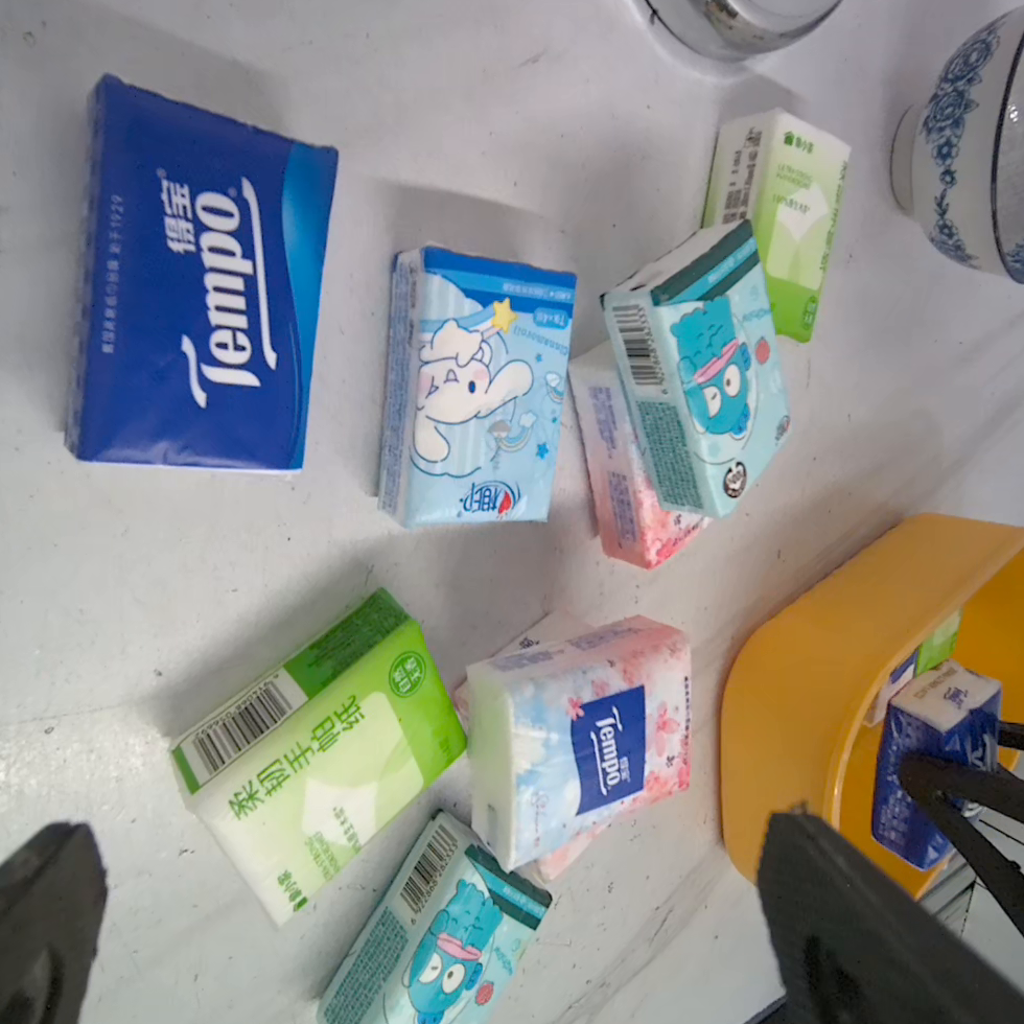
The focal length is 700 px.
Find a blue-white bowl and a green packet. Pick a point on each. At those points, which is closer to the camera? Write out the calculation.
Blue-white bowl: pixel (993, 146), depth ≈ 28.6 cm
Green packet: pixel (303, 765), depth ≈ 18.7 cm
Compare the depths: 18.7 < 28.6
Closer: green packet
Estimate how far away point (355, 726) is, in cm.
19.5
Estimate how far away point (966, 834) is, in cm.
30.1
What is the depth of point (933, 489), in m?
0.449
